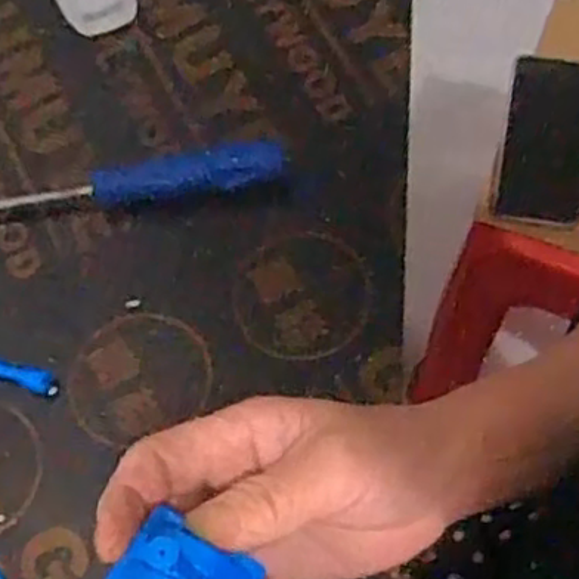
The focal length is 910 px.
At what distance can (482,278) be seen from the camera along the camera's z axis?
82.2 cm

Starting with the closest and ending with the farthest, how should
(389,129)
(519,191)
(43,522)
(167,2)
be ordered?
(43,522) < (389,129) < (167,2) < (519,191)

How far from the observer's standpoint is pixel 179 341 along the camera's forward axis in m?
0.423

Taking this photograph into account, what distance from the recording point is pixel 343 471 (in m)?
0.315

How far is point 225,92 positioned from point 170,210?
0.236ft

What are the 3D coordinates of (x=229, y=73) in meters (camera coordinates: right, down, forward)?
(-0.028, -0.106, 0.473)

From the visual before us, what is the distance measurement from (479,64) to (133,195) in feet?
3.629

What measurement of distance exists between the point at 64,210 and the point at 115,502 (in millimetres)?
183

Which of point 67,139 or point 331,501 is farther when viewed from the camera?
point 67,139

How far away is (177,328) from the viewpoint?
42.6cm

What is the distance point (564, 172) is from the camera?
79.5 cm

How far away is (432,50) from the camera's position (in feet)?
4.714

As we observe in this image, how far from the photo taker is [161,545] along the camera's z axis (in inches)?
11.86

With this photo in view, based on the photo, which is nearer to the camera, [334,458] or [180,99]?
[334,458]

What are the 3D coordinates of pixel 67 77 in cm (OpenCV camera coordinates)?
(-10.9, -10.4, 48.6)

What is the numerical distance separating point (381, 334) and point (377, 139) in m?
0.094

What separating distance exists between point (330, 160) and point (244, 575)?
0.686 ft

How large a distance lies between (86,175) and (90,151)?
0.018m

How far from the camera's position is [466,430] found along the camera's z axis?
34.8 cm

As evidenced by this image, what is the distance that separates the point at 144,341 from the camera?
0.424 meters

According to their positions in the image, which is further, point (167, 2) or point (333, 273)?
point (167, 2)

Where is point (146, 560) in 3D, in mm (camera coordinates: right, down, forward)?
(-47, 90, 299)

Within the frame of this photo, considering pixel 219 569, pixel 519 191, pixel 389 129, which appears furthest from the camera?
pixel 519 191
